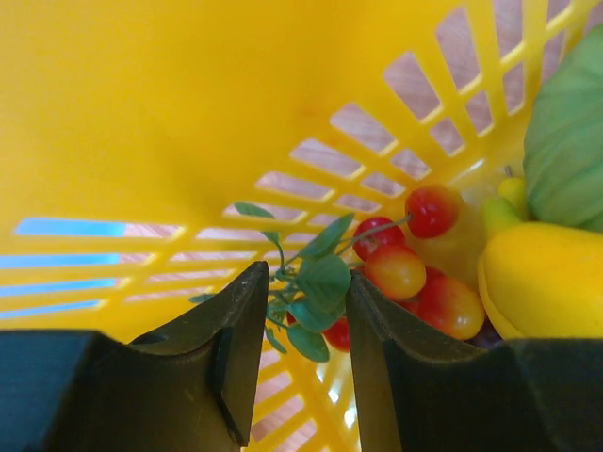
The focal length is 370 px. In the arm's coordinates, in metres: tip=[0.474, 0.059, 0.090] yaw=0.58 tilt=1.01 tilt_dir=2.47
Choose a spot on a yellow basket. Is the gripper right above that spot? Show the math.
Yellow basket: pixel (152, 113)
Where the gripper would land: (308, 274)
Offset right in the image ≈ 0.009 m, after correcting for the viewing angle (in raw pixels, the point is left of the landing spot)
Offset up in the image ≈ 0.036 m
Image right, in the arm's axes = (cos(yaw), sin(yaw)) = (cos(0.58), sin(0.58)) = (0.836, 0.548)
Image up, in the arm's axes = (-sin(yaw), cos(yaw)) = (-0.548, 0.836)
Move = offset right × image right + offset up × image up = 0.009 × (0.836, 0.548) + 0.036 × (-0.548, 0.836) = (-0.012, 0.035) m
Goal = tip + move = (0.474, 0.059) + (-0.012, 0.035) = (0.462, 0.094) m
Distance to move = √((-0.012)² + 0.035²) = 0.037 m
Lined up (within 0.02 m)? 0.037 ≥ 0.02, so no
